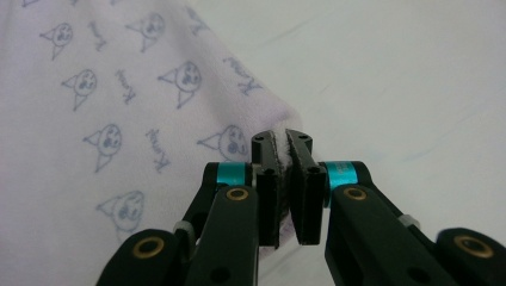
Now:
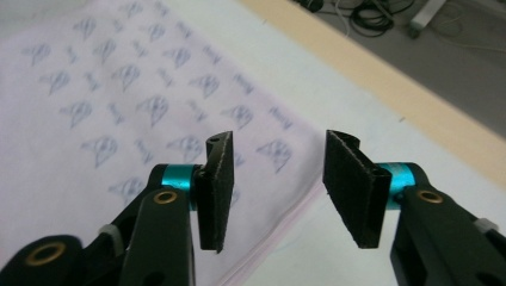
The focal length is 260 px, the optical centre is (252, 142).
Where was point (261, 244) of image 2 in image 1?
[388, 149]
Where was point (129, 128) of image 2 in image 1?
[228, 15]
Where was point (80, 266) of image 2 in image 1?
on the gripper
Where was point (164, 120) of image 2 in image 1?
[267, 11]
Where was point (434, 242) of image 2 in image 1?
on the gripper
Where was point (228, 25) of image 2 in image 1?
out of view
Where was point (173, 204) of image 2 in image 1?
on the gripper
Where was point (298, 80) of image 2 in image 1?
out of view
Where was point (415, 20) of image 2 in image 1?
out of view
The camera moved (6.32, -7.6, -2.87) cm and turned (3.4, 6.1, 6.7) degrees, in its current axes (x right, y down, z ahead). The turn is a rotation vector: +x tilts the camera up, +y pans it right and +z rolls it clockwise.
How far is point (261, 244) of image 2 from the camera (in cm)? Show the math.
In image 1: (388, 149)
Lens distortion: small
Without the rotation = (388, 149) rotated by (-3.4, -6.1, -6.7) degrees = (355, 150)
Parallax in x = 355 − 261 = 94 px
Pixels from centre = 355 − 252 = 103 px
Depth = (focal length × move right − pixels from centre × move ahead) ÷ parallax = (260 × 6.32 − 103 × (-2.87)) ÷ 94 = (1643.2 − (-295.61)) ÷ 94 = 1938.81 ÷ 94 = 20.6 cm
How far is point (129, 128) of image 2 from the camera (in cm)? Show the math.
In image 1: (228, 15)
Lens distortion: small
Without the rotation = (228, 15) rotated by (-3.4, -6.1, -6.7) degrees = (187, 37)
Parallax in y = 37 − 128 = -91 px
Pixels from centre = 37 − 142 = -105 px
Depth = (focal length × move down − pixels from centre × move ahead) ÷ parallax = (260 × (-7.6) − (-105) × (-2.87)) ÷ (-91) = (-1976 − 301.35) ÷ (-91) = -2277.35 ÷ (-91) = 25.0 cm
